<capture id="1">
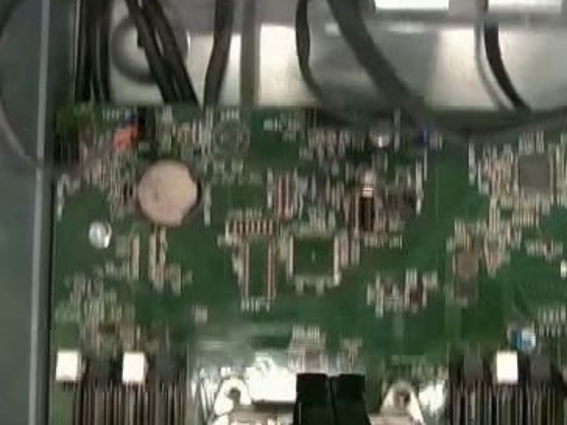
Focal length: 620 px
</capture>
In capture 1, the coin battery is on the left.
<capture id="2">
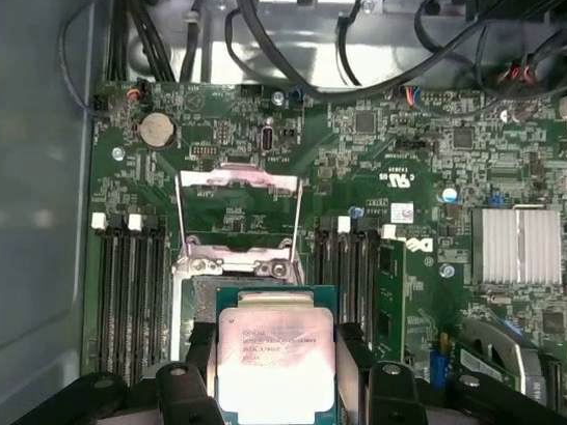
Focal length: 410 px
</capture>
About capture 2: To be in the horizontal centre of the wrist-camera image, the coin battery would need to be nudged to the right.
